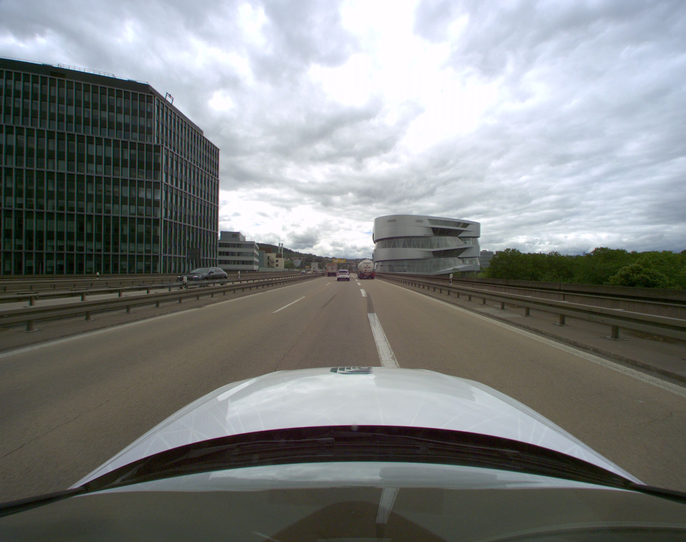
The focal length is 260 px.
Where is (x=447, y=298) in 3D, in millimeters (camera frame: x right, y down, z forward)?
(5070, 1453, 13003)

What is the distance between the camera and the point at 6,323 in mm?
5568

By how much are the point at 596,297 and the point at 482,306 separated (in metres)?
3.63

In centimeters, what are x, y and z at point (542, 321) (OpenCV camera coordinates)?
(532, 141, 701)

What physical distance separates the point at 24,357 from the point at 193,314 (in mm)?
4636

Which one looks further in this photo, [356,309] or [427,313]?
[356,309]

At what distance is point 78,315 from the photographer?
7.95 meters

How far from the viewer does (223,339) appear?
5.82 meters

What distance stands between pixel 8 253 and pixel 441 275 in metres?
83.1

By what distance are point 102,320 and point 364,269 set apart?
1458 inches

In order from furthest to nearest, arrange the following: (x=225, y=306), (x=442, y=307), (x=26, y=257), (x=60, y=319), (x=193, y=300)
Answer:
1. (x=26, y=257)
2. (x=193, y=300)
3. (x=225, y=306)
4. (x=442, y=307)
5. (x=60, y=319)

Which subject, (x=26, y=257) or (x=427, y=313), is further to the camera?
(x=26, y=257)

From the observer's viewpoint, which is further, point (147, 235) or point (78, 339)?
point (147, 235)

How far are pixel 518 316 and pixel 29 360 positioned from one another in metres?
11.4

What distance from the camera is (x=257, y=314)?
9.16 metres

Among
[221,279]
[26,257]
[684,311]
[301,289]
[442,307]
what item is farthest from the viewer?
[26,257]

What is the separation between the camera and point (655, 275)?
30.8m

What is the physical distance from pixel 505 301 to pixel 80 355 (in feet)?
36.0

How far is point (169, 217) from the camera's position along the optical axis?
206 feet

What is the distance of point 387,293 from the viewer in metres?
16.8

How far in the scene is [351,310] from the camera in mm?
9840

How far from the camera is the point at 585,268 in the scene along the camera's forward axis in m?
42.2

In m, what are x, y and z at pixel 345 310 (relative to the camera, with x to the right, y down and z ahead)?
(-0.10, 1.57, 10.03)
